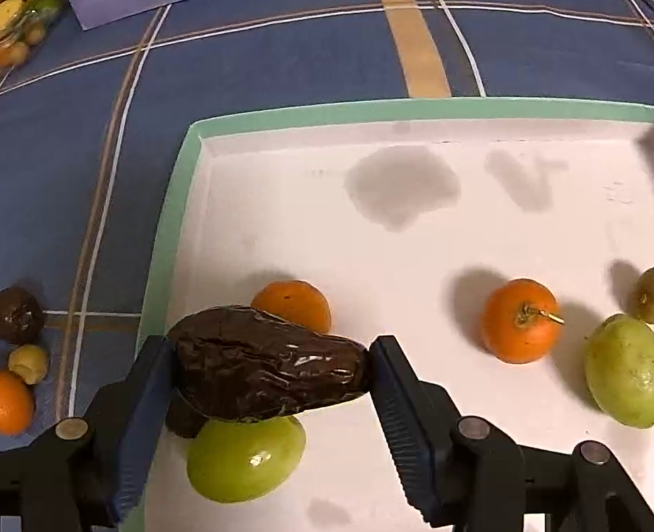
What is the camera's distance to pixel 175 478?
179 mm

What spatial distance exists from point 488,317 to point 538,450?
0.096 metres

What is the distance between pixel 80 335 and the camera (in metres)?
0.215

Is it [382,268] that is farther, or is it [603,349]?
[382,268]

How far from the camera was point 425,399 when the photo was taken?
0.303ft

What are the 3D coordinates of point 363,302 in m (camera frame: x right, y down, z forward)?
(0.017, 0.017, 0.203)

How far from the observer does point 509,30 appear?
258mm

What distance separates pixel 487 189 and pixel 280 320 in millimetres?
149

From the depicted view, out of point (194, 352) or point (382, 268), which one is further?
point (382, 268)

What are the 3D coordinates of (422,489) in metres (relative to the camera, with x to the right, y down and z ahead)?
(0.020, 0.044, 0.077)

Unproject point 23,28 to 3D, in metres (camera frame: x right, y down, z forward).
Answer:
(-0.308, -0.245, 0.319)

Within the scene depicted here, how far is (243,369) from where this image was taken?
10.7 centimetres

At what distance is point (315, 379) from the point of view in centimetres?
10.9

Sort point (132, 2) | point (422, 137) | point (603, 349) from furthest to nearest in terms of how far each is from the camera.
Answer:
point (132, 2), point (422, 137), point (603, 349)

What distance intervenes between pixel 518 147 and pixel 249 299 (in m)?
0.169

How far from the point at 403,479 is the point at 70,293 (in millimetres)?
221

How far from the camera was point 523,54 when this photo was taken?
0.247 m

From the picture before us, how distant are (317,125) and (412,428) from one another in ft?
0.585

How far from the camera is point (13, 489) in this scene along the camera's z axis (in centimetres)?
5.7

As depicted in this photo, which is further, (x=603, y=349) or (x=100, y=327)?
(x=100, y=327)

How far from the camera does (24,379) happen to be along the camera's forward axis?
0.194 m

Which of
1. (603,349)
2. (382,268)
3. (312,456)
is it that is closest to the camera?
(603,349)

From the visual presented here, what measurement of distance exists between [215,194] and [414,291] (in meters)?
0.121
